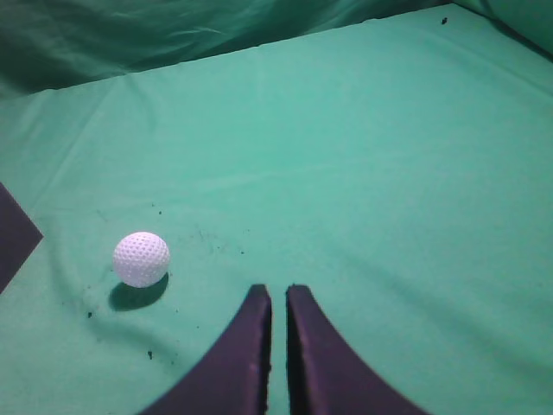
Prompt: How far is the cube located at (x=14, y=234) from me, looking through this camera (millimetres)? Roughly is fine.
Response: 358 millimetres

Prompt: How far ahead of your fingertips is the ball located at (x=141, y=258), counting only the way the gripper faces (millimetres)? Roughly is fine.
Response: 147 millimetres

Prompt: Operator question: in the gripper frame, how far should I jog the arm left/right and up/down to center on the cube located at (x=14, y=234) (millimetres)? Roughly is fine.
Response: left: 214 millimetres and down: 107 millimetres

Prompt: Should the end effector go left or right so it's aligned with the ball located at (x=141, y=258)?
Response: left

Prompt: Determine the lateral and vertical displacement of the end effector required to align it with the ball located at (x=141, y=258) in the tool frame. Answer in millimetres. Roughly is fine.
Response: left: 88 millimetres and down: 88 millimetres

